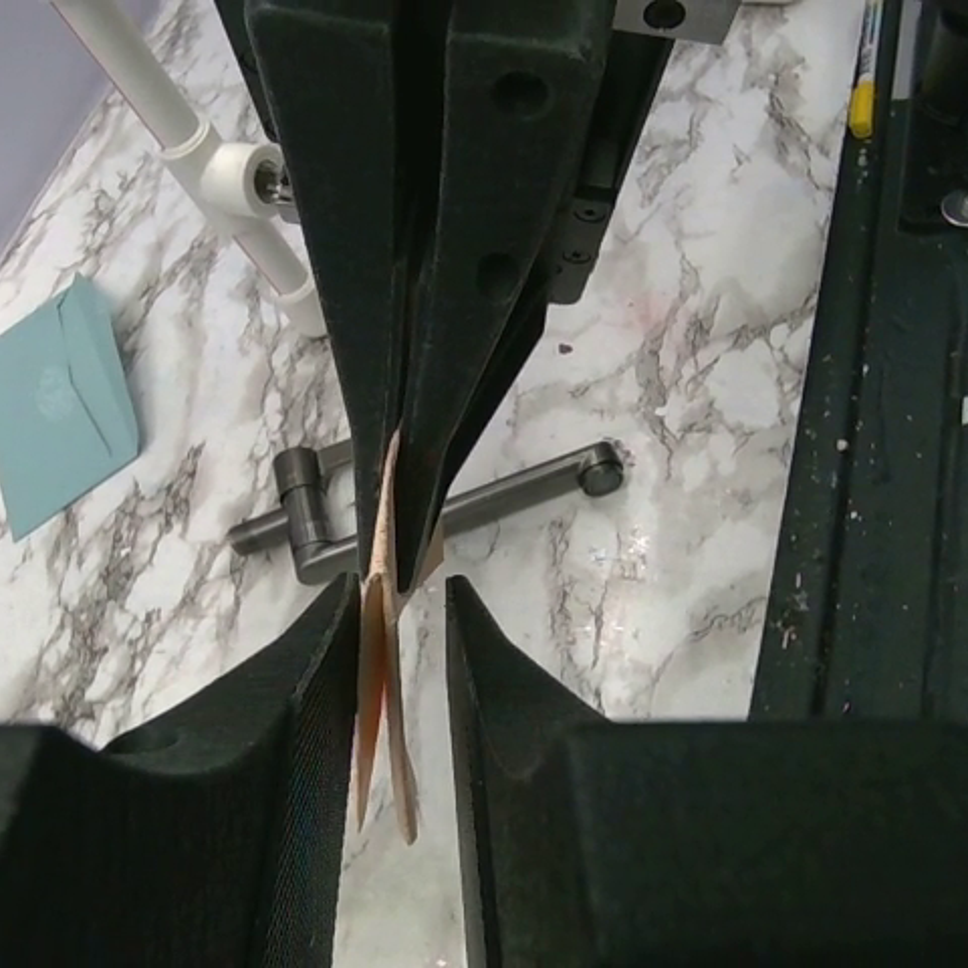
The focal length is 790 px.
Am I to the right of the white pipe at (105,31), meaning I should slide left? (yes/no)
yes
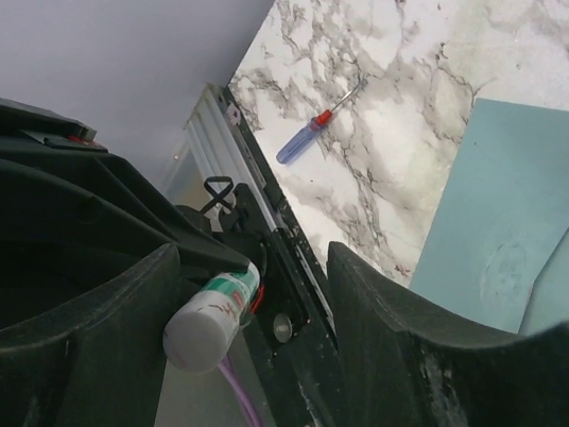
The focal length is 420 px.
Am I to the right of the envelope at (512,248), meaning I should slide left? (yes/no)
no
